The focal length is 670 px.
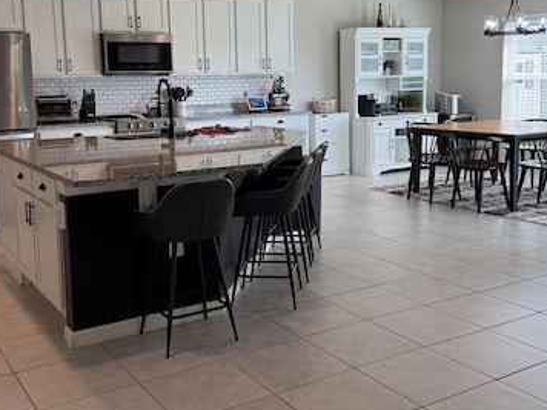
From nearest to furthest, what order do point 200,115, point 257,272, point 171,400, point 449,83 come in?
point 171,400
point 257,272
point 200,115
point 449,83

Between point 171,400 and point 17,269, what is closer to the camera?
point 171,400

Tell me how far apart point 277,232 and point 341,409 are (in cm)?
205

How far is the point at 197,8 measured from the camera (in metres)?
7.45

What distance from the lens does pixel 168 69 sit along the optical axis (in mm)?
7235

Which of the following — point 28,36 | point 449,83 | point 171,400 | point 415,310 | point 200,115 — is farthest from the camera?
point 449,83

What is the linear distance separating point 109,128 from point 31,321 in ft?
10.7

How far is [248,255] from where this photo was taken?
4.37m

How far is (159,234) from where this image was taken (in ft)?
10.7

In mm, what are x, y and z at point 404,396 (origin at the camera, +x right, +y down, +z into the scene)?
(561, 815, 2954)

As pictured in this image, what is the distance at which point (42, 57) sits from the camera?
658cm

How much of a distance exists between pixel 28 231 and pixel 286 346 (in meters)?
1.72

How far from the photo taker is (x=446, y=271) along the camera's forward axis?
470cm

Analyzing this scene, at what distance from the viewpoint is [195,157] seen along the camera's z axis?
4003 mm

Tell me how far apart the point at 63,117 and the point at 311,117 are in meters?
3.12

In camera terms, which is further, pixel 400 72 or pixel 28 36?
pixel 400 72

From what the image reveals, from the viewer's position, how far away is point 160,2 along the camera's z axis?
7.17 metres

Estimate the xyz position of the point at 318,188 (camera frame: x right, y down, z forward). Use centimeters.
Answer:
(38, -15, 565)

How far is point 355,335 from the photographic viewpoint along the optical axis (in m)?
3.60

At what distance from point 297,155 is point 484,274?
5.32 ft

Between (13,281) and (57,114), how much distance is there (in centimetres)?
266

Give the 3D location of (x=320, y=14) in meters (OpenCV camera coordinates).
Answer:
(0.63, -2.54, 8.81)

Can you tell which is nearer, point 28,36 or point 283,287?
point 283,287
